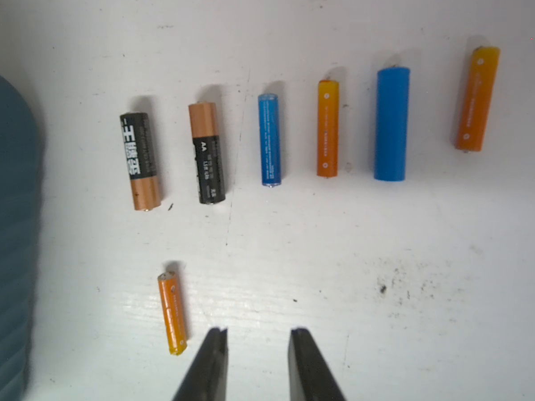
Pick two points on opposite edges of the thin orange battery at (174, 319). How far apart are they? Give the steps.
Real size ≈ 4.6 cm
Edge pixels: (166, 272), (180, 353)
Apparent size = sqrt((180 - 166)^2 + (353 - 272)^2) = 82 px
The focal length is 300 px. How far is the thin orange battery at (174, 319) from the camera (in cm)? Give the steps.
Distance from the camera = focal length * real size / apparent size = 300 * 4.6 / 82 = 16.8 cm
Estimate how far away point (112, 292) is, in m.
0.18
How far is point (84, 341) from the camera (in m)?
0.19
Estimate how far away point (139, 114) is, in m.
0.15
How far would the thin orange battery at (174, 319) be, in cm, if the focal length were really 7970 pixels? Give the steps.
Distance from the camera = focal length * real size / apparent size = 7970 * 4.6 / 82 = 447.1 cm
